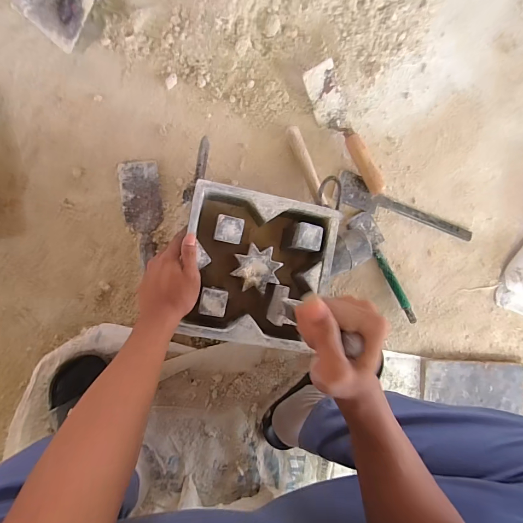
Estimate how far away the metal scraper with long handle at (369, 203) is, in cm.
66.1
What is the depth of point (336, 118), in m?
0.60
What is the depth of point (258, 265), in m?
0.47
